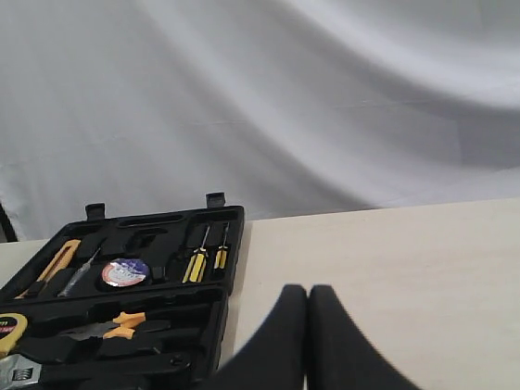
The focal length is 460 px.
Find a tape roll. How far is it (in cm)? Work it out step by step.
Position in the image: (125, 272)
Opposite edges: (101, 273), (149, 273)
Span in the image = 149 - 101 = 48 px
Actual span ≈ 5.4 cm
Distance = focal length * actual span / span in the image = 460 * 5.4 / 48 = 51.8 cm
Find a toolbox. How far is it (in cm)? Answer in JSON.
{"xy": [223, 316], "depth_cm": 45.9}
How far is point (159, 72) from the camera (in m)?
1.053
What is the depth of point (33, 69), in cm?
107.4
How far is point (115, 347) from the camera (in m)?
0.423
